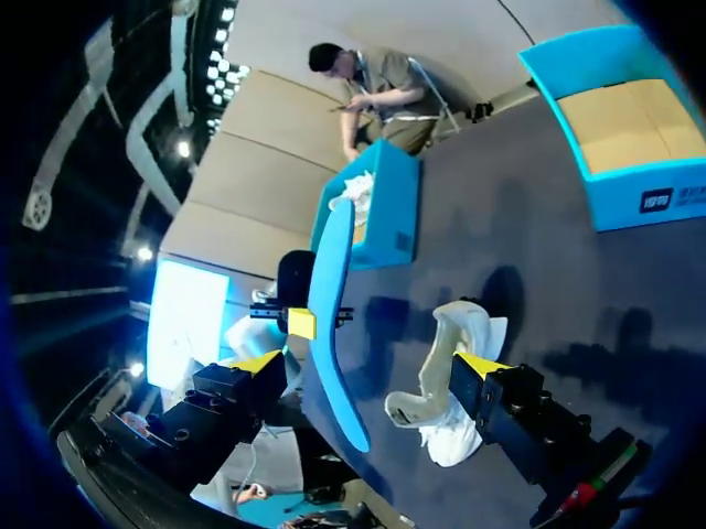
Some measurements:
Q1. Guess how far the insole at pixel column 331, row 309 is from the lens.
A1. 17.4 centimeters

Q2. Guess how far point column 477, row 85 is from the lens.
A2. 106.3 centimeters

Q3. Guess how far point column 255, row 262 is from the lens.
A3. 185.9 centimeters

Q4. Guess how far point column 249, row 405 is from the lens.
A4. 7.0 centimeters

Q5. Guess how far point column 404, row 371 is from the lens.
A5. 48.5 centimeters

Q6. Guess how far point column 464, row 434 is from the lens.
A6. 26.2 centimeters

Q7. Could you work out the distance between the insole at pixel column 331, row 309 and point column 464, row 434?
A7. 29.0 centimeters

